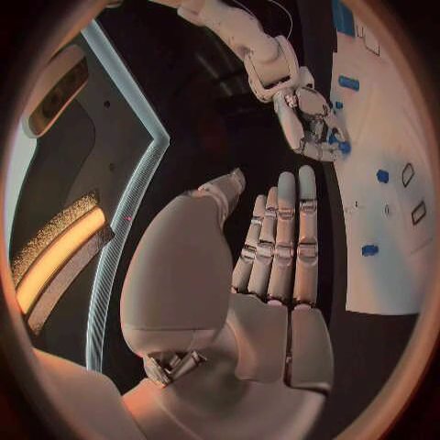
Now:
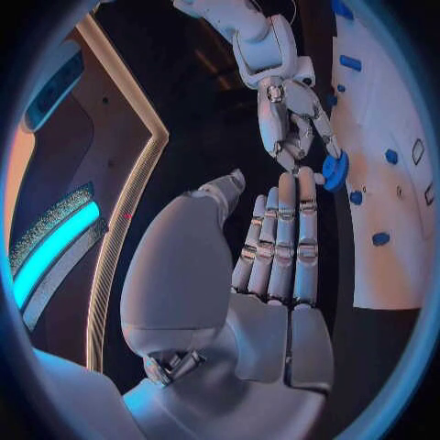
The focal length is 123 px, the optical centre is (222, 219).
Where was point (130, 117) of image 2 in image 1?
[131, 121]
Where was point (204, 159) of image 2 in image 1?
[205, 164]
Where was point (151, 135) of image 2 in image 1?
[152, 139]
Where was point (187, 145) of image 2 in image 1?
[188, 150]
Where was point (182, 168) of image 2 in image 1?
[183, 173]
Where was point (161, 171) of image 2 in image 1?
[162, 176]
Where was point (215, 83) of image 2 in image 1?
[216, 89]
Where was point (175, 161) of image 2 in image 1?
[176, 166]
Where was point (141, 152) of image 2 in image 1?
[142, 156]
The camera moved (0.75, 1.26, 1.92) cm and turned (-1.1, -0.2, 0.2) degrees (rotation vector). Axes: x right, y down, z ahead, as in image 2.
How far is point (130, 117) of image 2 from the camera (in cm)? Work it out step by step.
Same point in image 1: (131, 121)
Lens distortion: too large to triangulate
Depth by eye ≈ 117.5 cm
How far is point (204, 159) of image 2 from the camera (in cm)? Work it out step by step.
Same point in image 1: (205, 164)
Lens distortion: too large to triangulate
Depth by eye ≈ 101.6 cm
